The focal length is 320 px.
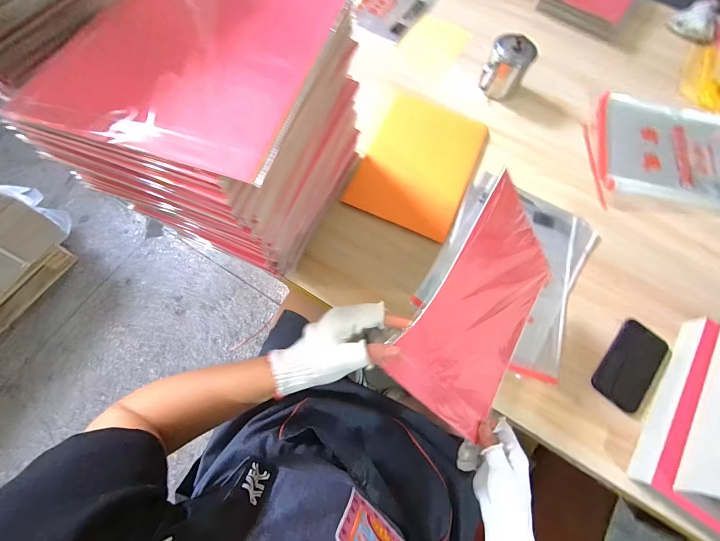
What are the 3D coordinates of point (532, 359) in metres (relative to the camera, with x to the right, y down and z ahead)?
(0.288, 0.149, 0.538)

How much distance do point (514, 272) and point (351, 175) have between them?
34.3cm

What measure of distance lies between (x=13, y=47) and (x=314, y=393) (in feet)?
1.980

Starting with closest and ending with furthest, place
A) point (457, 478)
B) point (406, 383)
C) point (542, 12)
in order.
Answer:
point (406, 383), point (457, 478), point (542, 12)

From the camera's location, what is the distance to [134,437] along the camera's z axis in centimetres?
25.2

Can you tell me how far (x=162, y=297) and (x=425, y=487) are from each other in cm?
126.3

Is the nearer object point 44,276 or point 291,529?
point 291,529

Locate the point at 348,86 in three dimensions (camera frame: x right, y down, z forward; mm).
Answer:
(-17, -263, 459)

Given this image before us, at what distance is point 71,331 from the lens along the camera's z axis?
125.6 centimetres

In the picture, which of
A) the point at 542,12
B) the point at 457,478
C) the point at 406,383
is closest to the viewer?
the point at 406,383

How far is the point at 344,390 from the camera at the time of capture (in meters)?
0.581

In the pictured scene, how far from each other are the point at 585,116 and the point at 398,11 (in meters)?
0.534

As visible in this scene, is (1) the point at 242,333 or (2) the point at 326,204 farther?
(1) the point at 242,333

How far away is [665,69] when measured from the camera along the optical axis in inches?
32.03

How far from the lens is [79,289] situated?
131.4cm

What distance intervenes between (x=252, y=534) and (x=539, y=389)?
0.473 metres

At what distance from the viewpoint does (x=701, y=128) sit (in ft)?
2.434

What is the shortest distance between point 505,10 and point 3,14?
1026 mm

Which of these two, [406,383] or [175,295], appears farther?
[175,295]

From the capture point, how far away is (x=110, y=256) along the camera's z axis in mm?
1366

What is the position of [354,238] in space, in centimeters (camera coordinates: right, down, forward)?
(-1.0, -6.0, 61.3)

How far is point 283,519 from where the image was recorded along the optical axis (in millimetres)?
247

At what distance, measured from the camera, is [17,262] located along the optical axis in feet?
3.837
